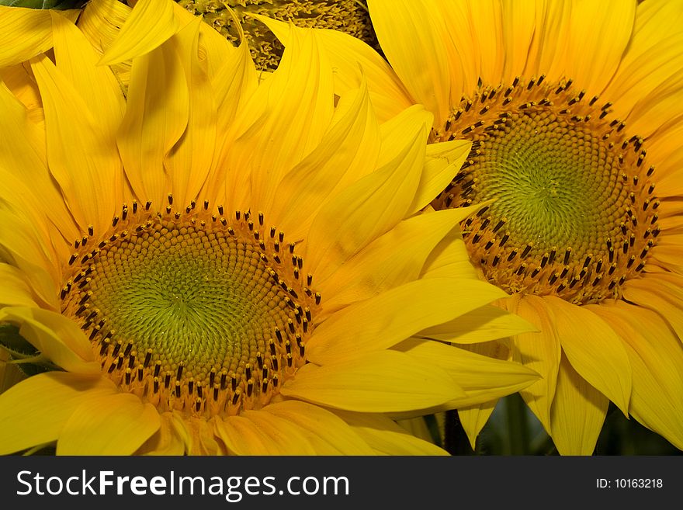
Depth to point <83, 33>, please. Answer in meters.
0.584 m
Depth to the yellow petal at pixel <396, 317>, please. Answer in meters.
0.543 m
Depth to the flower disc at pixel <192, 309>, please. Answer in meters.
0.564 m
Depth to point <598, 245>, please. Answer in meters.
0.622 m
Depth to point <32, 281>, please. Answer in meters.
0.528 m
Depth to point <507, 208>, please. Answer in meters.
0.609 m
